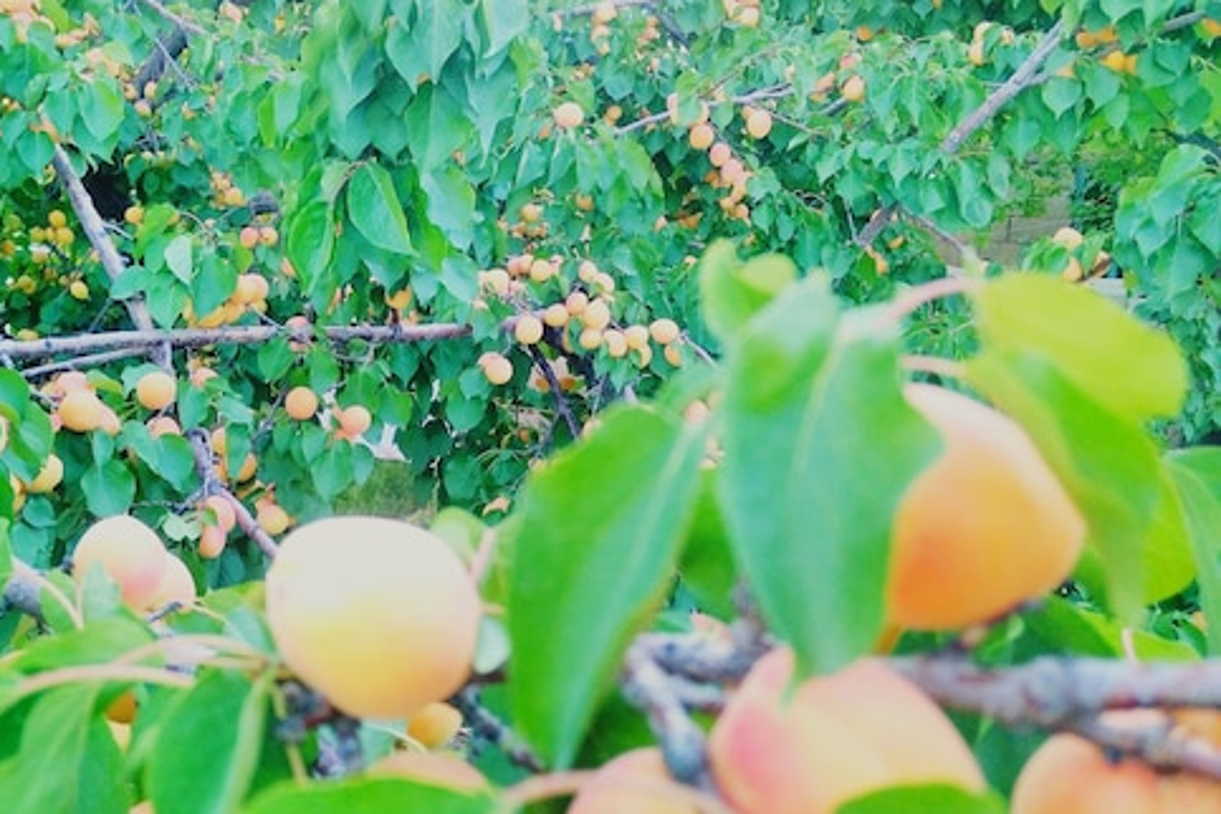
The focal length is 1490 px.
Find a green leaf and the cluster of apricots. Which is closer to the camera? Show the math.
Green leaf: pixel (817, 471), depth: about 25.6 cm
Cluster of apricots: pixel (570, 314), depth: about 159.2 cm
Depths: 25.6 < 159.2
Answer: green leaf
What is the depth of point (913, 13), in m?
2.338
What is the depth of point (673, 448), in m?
0.274
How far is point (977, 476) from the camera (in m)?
0.274
